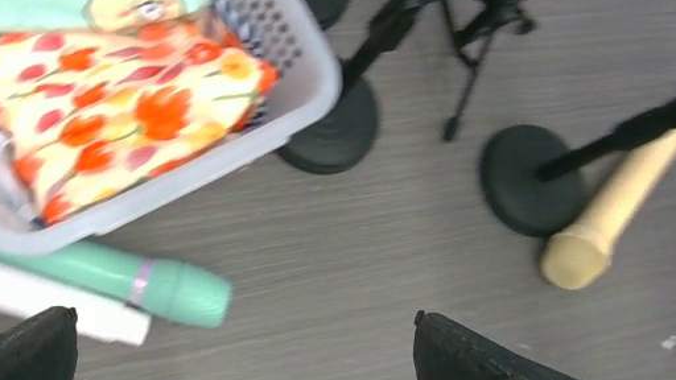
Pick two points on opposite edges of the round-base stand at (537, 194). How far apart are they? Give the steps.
Physical size ≈ 10.6 cm
Edge pixels: (506, 130), (555, 232)
Apparent size = √((555 - 506)² + (232 - 130)²) = 113 px
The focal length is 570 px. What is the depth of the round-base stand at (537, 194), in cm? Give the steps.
Depth = focal length × physical size / apparent size = 570 × 10.6 / 113 = 53.5 cm
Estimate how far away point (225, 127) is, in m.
0.406
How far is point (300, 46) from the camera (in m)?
0.407
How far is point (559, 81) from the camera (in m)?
0.583
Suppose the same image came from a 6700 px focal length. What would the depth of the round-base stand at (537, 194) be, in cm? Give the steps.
Depth = focal length × physical size / apparent size = 6700 × 10.6 / 113 = 628.5 cm
